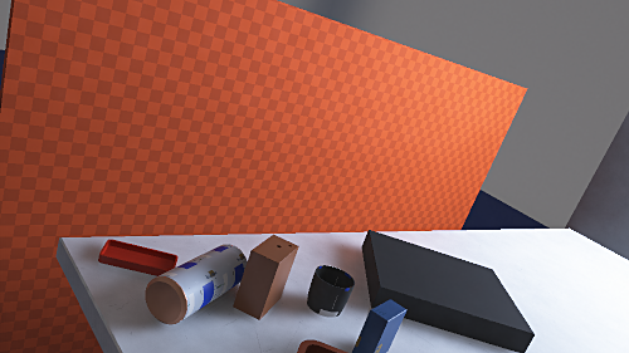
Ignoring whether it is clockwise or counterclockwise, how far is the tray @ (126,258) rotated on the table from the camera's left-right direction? around 6 deg
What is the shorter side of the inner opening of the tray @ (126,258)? around 3.9 cm
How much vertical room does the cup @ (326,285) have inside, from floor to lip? around 4.5 cm
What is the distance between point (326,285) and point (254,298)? around 9.6 cm
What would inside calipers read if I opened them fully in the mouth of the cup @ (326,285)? around 5.2 cm
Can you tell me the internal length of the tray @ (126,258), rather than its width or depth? around 8.3 cm
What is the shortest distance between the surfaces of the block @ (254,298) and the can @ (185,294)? around 0.8 cm
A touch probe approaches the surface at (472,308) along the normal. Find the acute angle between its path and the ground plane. around 89 deg
